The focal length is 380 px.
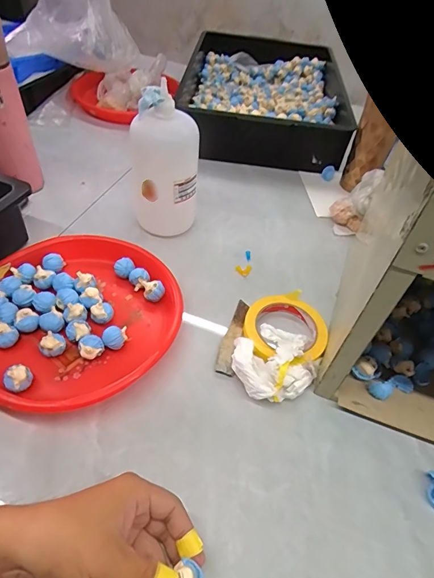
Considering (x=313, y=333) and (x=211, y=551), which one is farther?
(x=313, y=333)

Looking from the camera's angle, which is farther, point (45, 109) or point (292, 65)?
point (292, 65)

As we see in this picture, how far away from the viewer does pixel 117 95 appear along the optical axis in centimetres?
83.7

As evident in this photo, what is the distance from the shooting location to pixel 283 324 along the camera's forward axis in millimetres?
512

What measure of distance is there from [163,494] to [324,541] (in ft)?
0.515

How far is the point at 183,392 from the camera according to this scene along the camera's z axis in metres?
0.429

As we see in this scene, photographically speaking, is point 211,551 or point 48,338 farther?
point 48,338

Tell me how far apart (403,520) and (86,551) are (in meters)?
0.287

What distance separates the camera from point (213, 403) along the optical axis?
42.3cm

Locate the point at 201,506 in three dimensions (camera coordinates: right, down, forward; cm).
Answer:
(-1.4, 20.5, 36.0)

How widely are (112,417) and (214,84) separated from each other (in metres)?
0.807

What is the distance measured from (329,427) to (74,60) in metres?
0.891

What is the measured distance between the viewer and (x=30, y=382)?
0.410 metres

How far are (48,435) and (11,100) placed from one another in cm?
45.0

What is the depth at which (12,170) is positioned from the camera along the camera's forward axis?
2.031 ft

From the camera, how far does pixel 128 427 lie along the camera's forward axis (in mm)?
401

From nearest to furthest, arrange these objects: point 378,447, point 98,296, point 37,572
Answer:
point 37,572 < point 378,447 < point 98,296

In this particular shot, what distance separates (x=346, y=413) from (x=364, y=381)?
0.044 metres

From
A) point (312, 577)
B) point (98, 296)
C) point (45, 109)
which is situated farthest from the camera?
point (45, 109)

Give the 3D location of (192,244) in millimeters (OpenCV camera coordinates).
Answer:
(-38, -70, 599)

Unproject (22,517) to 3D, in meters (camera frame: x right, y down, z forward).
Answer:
(-0.140, 0.164, 0.274)

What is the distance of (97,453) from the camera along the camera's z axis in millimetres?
382

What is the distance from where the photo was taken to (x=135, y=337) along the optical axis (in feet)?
1.545
